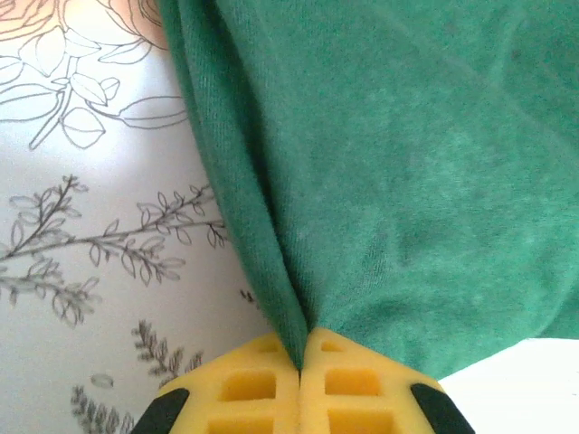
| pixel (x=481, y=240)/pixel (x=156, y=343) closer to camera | pixel (x=156, y=343) |
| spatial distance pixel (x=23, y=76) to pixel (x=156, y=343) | 7.2 cm |
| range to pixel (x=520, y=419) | 15.4 cm |
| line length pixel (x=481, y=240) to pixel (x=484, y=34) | 8.0 cm |
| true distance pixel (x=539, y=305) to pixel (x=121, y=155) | 15.1 cm |
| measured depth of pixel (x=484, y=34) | 13.5 cm |
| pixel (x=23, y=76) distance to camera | 8.0 cm |
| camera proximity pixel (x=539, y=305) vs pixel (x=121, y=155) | pixel (x=121, y=155) |
